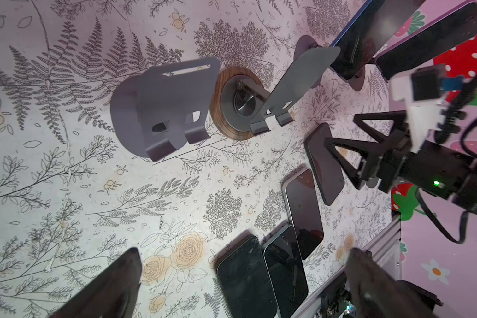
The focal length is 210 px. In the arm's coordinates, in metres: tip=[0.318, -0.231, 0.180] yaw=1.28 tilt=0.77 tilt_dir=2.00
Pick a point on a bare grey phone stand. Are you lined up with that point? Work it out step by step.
Bare grey phone stand: at (163, 110)
Going straight down, the gripper lands at: (151, 190)
Offset right in the picture ≈ -0.011 m, after correcting for the viewing angle (in raw pixels, the point is right of the landing spot)
Offset up in the picture ≈ 0.071 m
Picture right, in the arm's axes = (cos(yaw), sin(yaw)) = (cos(1.28), sin(1.28)) = (0.287, 0.958)
Picture up, in the arm's axes = (-sin(yaw), cos(yaw)) = (-0.958, 0.287)
Move = offset right · picture right + offset up · picture up = -0.011 · (0.287, 0.958) + 0.071 · (-0.958, 0.287) = (-0.071, 0.010) m
Target = tip + move = (0.318, -0.231) + (-0.071, 0.010) = (0.247, -0.221) m
Length of the move = √((-0.071)² + 0.010²) = 0.072 m
Lined up (within 0.02 m)? 0.072 ≥ 0.02, so no
